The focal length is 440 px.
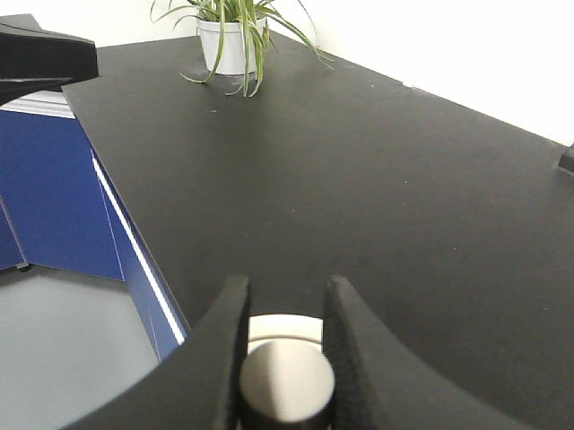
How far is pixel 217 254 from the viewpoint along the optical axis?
1.812ft

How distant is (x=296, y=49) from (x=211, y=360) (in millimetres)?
1360

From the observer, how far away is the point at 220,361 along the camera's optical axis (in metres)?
0.080

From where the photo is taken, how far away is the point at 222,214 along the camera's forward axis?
0.625m

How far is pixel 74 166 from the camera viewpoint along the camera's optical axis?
1292 mm

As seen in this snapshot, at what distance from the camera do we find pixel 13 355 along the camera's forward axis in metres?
1.331

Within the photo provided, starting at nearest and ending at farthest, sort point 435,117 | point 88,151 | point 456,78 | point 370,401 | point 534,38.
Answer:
1. point 370,401
2. point 534,38
3. point 435,117
4. point 456,78
5. point 88,151

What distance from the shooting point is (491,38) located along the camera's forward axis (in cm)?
90.6

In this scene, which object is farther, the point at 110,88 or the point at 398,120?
the point at 110,88

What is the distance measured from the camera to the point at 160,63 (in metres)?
1.218

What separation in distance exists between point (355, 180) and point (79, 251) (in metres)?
1.139

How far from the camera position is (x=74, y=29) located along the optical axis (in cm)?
150.6

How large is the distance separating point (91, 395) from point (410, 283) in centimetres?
108.0

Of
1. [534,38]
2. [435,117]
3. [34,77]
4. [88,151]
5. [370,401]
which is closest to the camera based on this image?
[370,401]

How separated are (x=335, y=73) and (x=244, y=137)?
17.31 inches

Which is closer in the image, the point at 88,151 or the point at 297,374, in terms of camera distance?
the point at 297,374

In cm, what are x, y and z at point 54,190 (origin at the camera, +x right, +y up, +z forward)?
(-70.7, 2.9, 135.5)

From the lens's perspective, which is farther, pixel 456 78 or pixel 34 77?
pixel 456 78

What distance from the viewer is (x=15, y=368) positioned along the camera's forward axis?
1.293 metres

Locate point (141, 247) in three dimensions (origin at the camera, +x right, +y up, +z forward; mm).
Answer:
(-196, -64, 597)

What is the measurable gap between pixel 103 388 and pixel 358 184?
99.7 cm

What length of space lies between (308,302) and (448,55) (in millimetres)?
754

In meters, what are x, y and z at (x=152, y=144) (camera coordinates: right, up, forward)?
(-0.246, 0.100, 0.807)
